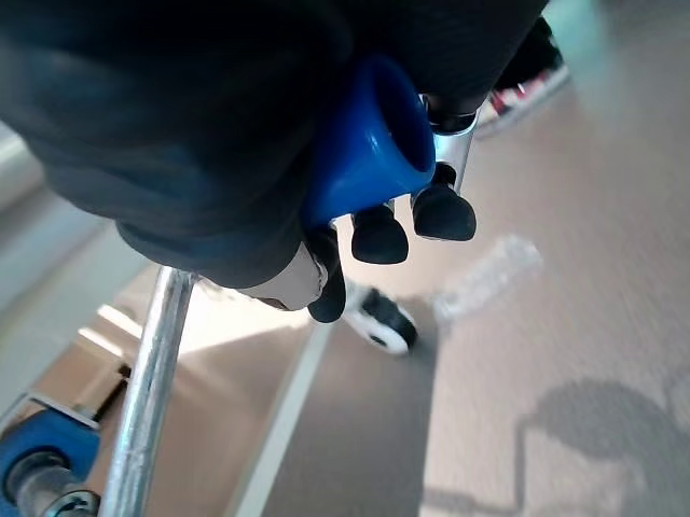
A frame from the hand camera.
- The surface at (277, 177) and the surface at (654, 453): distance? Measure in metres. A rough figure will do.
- It's about 0.44 metres.
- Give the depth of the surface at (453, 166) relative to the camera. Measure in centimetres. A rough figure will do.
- Maybe 14 centimetres.
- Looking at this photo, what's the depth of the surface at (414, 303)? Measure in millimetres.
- 565 millimetres from the camera.
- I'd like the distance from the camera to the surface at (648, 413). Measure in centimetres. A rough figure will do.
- It's roughly 33 centimetres from the lens.
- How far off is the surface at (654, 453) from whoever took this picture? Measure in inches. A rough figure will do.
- Depth: 12 inches.
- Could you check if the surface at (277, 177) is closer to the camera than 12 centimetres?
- yes
